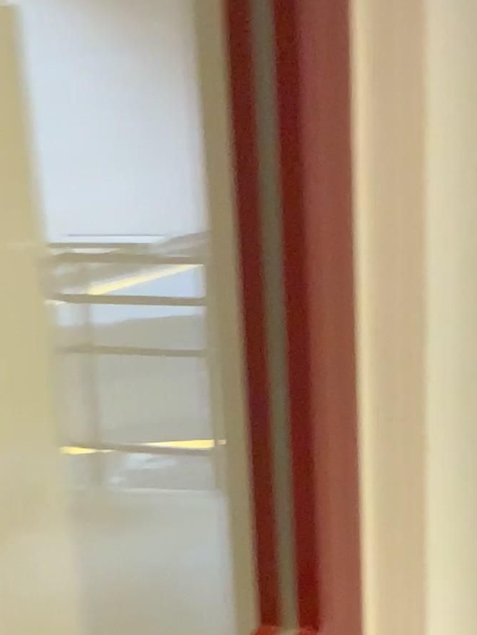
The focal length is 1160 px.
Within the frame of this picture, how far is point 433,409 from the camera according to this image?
1024 millimetres

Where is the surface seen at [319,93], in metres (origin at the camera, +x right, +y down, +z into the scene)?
(0.06, -0.16, 0.84)

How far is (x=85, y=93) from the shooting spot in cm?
102

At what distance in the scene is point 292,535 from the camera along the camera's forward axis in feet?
2.87

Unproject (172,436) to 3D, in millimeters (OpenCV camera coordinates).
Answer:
(-61, 110, 1064)

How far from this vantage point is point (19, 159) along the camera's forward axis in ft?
3.53

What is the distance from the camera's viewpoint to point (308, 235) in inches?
32.8

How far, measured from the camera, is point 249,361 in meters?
0.87

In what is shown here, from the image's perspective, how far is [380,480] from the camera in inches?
39.1

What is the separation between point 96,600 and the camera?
1130mm

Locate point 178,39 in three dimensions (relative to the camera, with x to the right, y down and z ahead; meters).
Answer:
(-0.05, -0.23, 0.99)

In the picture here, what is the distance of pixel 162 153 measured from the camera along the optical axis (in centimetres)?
101

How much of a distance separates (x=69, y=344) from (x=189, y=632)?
12.0 inches
